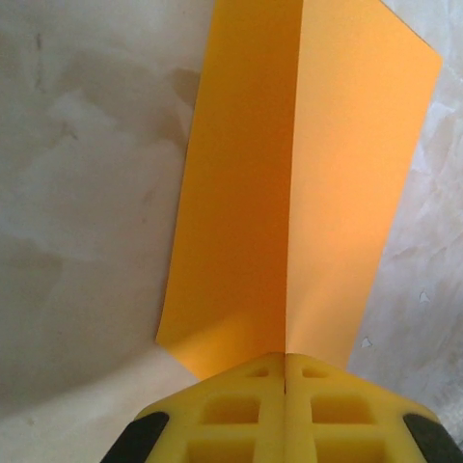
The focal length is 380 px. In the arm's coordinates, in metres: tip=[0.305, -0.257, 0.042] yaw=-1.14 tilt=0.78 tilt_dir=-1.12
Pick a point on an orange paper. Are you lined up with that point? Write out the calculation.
Orange paper: pixel (314, 92)
Where the gripper would land if lowered vertically: (220, 323)
Gap right in the image ≈ 0.034 m
Gap up in the image ≈ 0.062 m
Image right, in the arm's axes = (cos(yaw), sin(yaw)) = (cos(-1.14), sin(-1.14)) = (0.418, -0.909)
Image up, in the arm's axes = (-sin(yaw), cos(yaw)) = (0.909, 0.418)
Move = gap right × image right + gap up × image up = 0.034 × (0.418, -0.909) + 0.062 × (0.909, 0.418) = (0.071, -0.005) m
Target = tip + move = (0.305, -0.257) + (0.071, -0.005) = (0.376, -0.262) m
Distance to move = √(0.071² + (-0.005)²) = 0.071 m
Lined up (within 0.02 m)? 0.071 ≥ 0.02, so no
